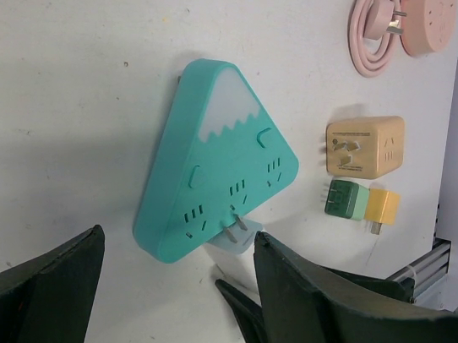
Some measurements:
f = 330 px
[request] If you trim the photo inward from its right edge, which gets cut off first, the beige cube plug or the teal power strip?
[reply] the beige cube plug
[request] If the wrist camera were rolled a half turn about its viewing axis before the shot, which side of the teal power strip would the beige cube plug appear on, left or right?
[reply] left
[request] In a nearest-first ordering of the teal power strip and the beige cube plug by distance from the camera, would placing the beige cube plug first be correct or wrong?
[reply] wrong
